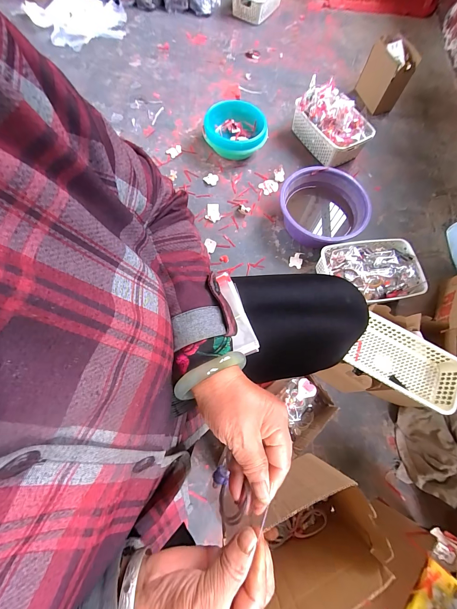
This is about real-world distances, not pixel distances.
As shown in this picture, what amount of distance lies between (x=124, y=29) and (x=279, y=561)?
218.5 cm

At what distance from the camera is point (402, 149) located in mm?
1052

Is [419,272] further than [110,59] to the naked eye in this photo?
No

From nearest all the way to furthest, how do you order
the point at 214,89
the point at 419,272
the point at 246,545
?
the point at 246,545
the point at 419,272
the point at 214,89

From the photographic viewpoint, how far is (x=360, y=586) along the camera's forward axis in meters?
0.32

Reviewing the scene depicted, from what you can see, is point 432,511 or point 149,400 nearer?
point 149,400

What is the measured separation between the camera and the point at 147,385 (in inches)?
7.66

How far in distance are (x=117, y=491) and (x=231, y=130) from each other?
1.17 meters

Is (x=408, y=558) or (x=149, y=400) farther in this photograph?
(x=408, y=558)

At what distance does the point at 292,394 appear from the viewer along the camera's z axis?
597mm

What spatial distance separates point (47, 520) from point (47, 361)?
9.3cm

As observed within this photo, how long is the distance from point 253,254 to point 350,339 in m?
0.55

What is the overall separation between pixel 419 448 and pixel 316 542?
1.447ft

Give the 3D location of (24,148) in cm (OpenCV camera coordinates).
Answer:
(-10.4, -8.0, 13.4)

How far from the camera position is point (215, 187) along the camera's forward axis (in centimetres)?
97.7

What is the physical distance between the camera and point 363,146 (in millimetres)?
1026

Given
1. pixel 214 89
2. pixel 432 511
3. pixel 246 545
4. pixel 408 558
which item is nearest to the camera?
pixel 246 545

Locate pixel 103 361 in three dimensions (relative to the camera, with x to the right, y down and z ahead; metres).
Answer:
(-0.079, 0.036, 0.166)

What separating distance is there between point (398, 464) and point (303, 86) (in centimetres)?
149.5

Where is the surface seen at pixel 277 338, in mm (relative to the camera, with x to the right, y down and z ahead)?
(79, 54, 420)

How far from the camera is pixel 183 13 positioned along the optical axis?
4.617 feet

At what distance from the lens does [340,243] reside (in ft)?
2.65

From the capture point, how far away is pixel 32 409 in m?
0.14
